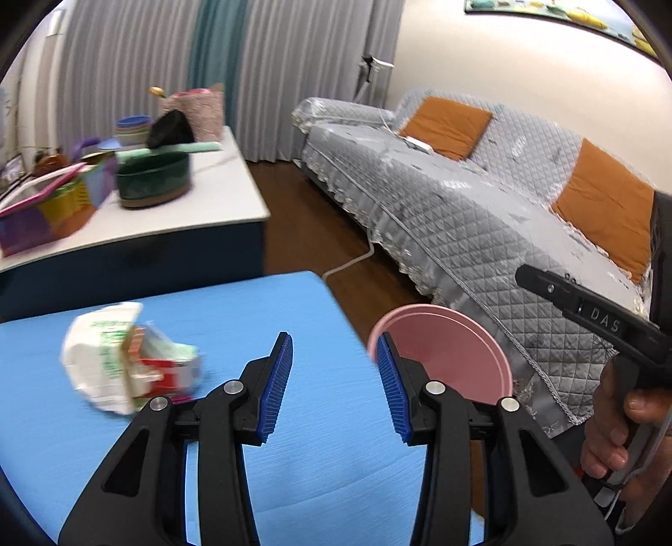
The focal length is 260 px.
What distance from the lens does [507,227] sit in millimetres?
511

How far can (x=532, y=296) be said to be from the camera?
0.461 m

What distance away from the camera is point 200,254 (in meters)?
0.310

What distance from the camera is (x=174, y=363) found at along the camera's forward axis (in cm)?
19.0

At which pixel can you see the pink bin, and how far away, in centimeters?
(454, 340), 44.3 centimeters

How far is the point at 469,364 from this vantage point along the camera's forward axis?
42.1cm

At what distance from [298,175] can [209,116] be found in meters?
1.217

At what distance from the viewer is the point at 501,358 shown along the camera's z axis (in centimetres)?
36.0

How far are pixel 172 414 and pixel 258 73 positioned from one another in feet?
7.218

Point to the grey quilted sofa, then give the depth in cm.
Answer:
[461, 218], 62.6 cm

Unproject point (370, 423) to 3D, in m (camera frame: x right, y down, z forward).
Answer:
(0.035, 0.152, 0.231)

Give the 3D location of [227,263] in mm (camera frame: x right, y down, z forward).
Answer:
(-153, -14, 339)

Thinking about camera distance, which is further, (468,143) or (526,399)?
(468,143)

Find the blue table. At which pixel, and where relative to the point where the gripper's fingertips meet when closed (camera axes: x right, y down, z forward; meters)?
[235,310], offset (-0.132, 0.013, 0.189)

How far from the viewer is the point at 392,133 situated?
5.067 ft

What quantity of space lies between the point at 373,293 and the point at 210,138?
0.758m

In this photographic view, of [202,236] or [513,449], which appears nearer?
[513,449]

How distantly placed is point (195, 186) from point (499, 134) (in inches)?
54.97

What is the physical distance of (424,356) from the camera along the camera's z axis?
19.08 inches

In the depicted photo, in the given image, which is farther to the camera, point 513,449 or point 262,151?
point 262,151
